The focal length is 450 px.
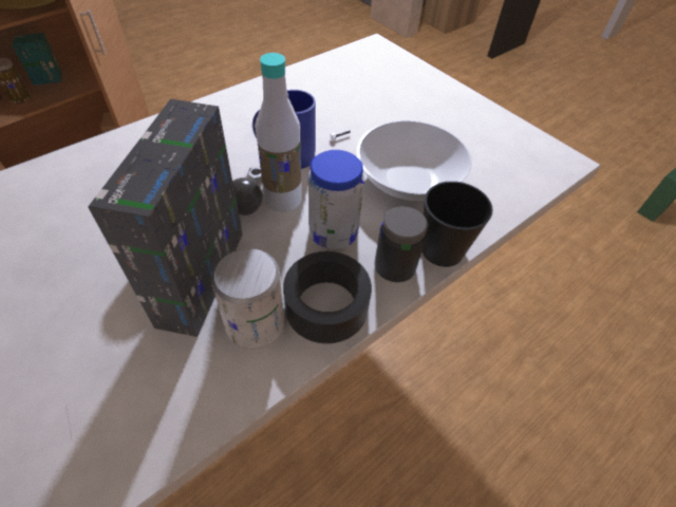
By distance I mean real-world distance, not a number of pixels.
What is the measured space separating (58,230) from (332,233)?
1.315 ft

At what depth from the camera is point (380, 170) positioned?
76.5 centimetres

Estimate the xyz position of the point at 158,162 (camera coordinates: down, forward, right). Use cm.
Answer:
(-8.9, 43.9, -17.3)

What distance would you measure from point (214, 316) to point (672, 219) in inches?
81.34

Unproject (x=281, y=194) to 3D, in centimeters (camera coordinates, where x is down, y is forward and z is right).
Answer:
(-8.7, 67.5, -8.4)

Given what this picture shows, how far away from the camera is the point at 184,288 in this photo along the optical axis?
49.6cm

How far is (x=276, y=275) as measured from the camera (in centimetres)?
49.3

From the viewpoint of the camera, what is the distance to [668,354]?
4.943 ft

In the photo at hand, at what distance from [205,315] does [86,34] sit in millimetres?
1342

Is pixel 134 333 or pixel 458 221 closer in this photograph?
pixel 134 333

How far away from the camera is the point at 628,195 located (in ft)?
6.53

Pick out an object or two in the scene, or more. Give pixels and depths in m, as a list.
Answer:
- bowl (412,157): 0.788 m
- bottle (278,138): 0.596 m
- ball (247,195): 0.655 m

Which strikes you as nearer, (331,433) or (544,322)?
(331,433)

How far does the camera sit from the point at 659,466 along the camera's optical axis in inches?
50.46

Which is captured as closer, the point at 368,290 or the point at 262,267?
the point at 262,267

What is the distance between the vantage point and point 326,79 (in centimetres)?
94.7

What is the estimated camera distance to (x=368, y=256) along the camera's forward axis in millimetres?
655

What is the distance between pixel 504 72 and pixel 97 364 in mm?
2688
